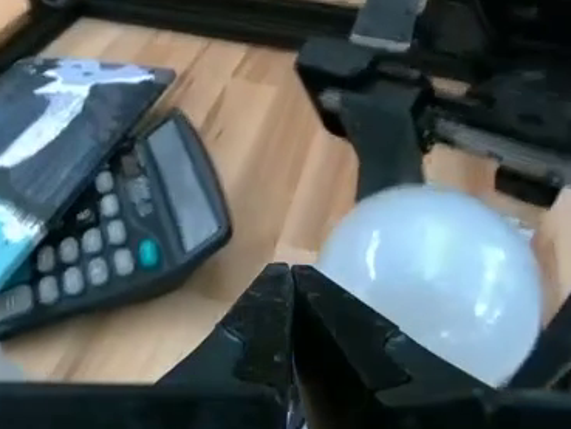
Query: hey which is further back, the bulb or the calculator
Result: The calculator, it's more distant.
Query: What is the true length of the calculator, not its size in pixels? [mm] Roughly is fine.
Result: I'd say 137 mm.
